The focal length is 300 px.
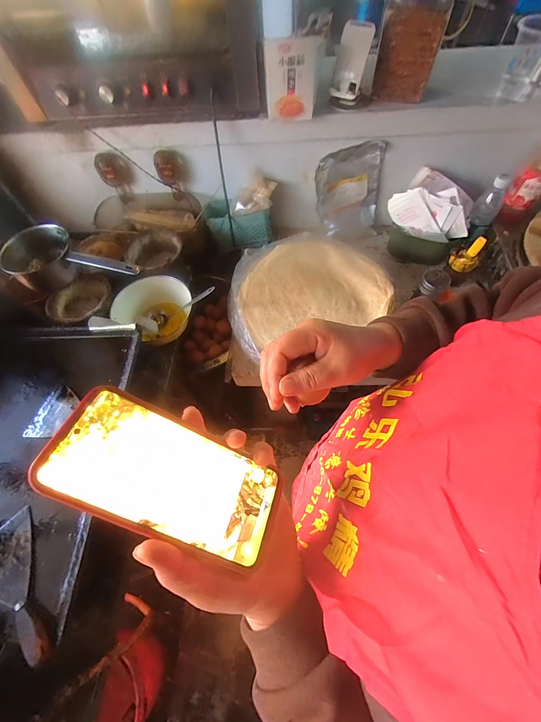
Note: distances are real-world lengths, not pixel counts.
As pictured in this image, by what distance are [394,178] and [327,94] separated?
0.927 ft

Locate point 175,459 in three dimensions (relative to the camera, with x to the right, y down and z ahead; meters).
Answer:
(-0.072, 0.074, 0.228)

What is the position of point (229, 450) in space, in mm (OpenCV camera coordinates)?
(-33, 73, 246)

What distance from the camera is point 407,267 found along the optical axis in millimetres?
898

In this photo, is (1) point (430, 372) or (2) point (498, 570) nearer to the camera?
(2) point (498, 570)

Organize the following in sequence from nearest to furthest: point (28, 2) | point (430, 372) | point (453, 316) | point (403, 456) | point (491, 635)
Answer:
point (491, 635) → point (403, 456) → point (430, 372) → point (453, 316) → point (28, 2)

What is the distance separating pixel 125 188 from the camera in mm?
878

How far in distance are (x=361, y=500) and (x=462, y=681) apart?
0.114m

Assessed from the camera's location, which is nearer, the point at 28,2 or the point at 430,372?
the point at 430,372

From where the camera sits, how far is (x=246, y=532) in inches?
8.82

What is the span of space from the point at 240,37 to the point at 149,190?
0.430 meters

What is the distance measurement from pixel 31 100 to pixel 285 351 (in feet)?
3.110

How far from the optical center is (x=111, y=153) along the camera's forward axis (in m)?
0.788

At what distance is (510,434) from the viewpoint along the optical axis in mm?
175

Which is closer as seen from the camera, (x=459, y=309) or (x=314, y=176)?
(x=459, y=309)

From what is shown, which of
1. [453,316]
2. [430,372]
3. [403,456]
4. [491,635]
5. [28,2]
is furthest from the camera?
[28,2]

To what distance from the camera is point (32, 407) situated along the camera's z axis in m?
0.604

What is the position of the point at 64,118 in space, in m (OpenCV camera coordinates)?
(-0.496, -0.583, 0.729)

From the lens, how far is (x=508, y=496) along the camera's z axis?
153 millimetres

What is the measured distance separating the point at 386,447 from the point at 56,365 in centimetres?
69.1

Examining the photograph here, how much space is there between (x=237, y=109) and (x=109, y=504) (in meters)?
0.876

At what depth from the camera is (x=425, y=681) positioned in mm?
149

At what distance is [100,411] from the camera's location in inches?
8.58
